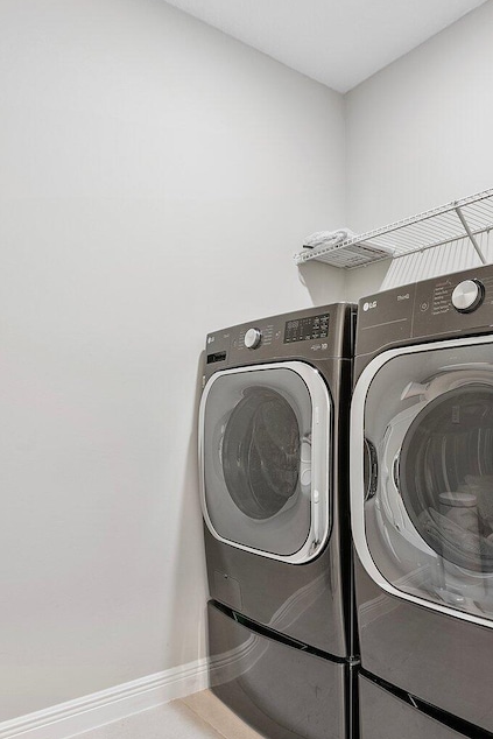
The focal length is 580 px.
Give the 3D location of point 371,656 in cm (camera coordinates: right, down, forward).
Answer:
(31, 72, 141)

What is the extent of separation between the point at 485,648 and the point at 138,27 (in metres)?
2.20

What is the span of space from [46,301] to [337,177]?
148 cm

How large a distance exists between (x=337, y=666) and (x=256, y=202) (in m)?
1.72

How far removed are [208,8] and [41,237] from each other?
110 centimetres

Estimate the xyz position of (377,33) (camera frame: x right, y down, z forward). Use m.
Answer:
(0.52, -1.32, 2.34)

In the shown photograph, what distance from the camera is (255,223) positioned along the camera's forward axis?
2374 millimetres

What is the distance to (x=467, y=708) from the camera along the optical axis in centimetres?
118

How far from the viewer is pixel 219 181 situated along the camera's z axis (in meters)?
2.29

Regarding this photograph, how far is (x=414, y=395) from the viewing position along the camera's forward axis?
4.28 feet

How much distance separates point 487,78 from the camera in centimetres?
211

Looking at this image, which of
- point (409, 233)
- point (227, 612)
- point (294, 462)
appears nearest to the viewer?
point (294, 462)

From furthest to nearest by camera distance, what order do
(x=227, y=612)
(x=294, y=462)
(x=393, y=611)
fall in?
1. (x=227, y=612)
2. (x=294, y=462)
3. (x=393, y=611)

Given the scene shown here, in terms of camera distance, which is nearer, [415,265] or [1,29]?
[1,29]

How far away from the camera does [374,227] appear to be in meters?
2.55

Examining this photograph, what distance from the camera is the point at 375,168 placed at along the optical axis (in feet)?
8.40

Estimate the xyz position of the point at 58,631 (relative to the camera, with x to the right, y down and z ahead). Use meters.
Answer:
(-0.58, 0.82, 1.81)

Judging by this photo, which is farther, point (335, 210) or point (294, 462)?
point (335, 210)

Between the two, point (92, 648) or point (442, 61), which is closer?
point (92, 648)

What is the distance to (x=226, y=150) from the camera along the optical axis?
91.1 inches

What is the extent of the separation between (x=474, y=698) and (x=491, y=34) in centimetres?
216

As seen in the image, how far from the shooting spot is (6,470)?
176cm

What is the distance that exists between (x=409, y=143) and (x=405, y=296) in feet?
4.25
